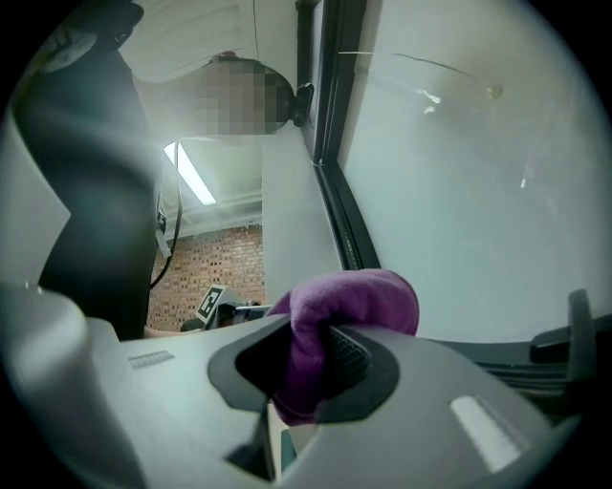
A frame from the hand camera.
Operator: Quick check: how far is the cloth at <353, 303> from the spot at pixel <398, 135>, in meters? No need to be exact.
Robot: Close to 0.38 meters.
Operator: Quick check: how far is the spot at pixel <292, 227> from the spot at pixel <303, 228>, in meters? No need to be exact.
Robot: Close to 0.05 meters.
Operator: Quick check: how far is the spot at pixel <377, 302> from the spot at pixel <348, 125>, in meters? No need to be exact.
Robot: Close to 0.61 meters.
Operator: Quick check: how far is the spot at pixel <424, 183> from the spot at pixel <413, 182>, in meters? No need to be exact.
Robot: Close to 0.03 meters.
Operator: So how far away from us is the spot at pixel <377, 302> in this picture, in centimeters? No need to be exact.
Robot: Depth: 9 centimeters.
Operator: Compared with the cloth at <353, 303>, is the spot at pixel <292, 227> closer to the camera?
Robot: no
